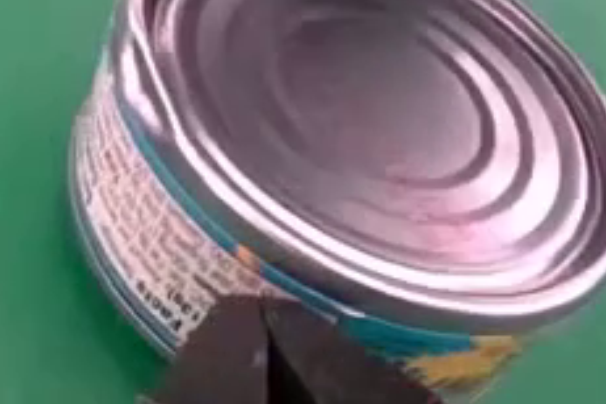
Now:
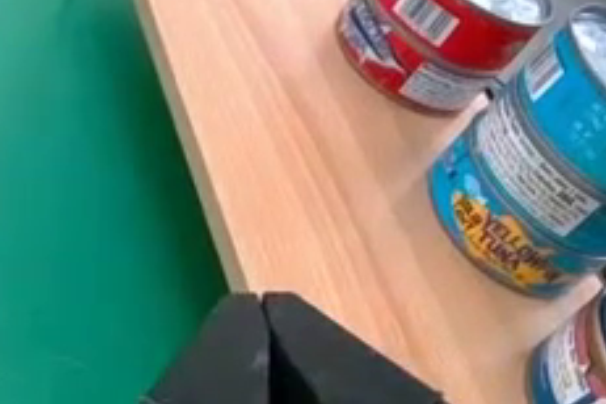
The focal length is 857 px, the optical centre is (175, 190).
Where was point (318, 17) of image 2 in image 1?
out of view
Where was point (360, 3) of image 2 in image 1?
out of view
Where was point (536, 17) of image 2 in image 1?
out of view
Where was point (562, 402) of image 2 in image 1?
out of view
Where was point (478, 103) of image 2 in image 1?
out of view
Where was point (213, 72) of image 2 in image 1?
out of view
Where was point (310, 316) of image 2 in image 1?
on the gripper
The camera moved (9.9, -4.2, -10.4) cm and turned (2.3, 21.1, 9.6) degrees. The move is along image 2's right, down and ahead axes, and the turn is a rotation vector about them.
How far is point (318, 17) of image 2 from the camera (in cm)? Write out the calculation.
Match in image 1: out of view, so can't triangulate
Depth ≈ 44.2 cm
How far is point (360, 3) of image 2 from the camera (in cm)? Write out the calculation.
Match in image 1: out of view, so can't triangulate
Depth ≈ 41.9 cm
